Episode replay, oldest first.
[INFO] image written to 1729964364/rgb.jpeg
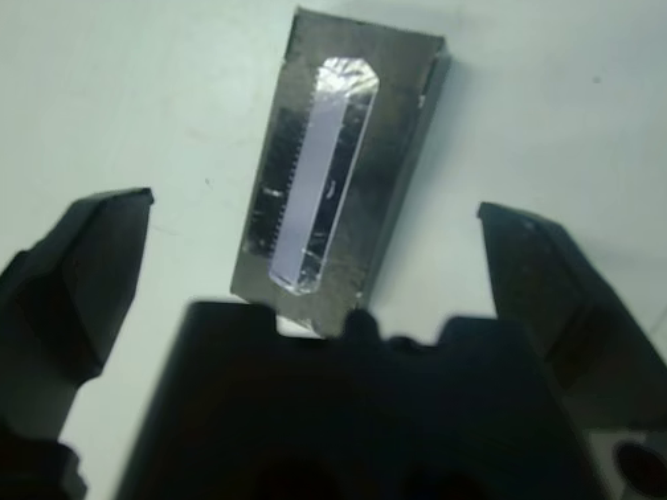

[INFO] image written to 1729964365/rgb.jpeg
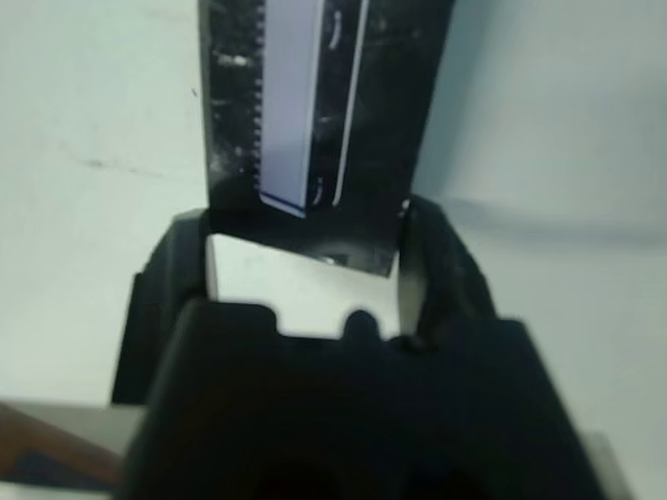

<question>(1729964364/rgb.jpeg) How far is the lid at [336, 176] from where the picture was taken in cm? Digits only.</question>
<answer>15.3</answer>
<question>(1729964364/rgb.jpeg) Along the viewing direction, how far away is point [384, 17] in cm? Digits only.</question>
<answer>15.8</answer>
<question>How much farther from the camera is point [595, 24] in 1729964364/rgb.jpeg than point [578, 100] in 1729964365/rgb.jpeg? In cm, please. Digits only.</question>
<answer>2.6</answer>
